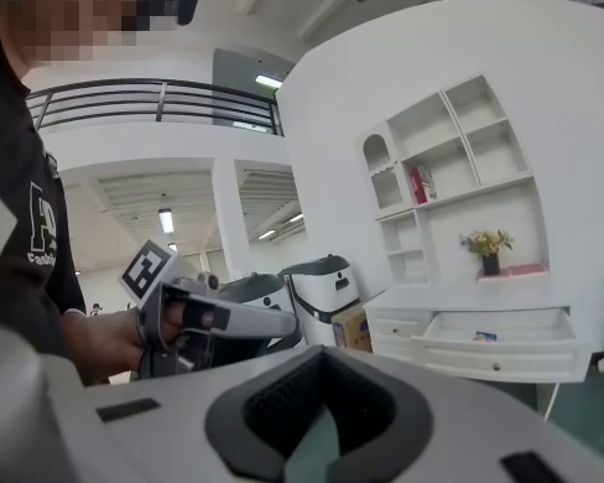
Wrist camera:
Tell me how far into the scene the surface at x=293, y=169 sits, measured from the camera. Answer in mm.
2407 millimeters, roughly.

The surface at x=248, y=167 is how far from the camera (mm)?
Its depth is about 2298 millimeters.

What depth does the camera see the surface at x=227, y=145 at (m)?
1.983 meters, roughly.

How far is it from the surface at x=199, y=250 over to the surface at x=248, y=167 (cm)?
Around 529.7 centimeters, point to point.

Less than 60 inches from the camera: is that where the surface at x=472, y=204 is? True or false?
true

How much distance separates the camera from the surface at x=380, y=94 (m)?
The depth is 1.297 meters.

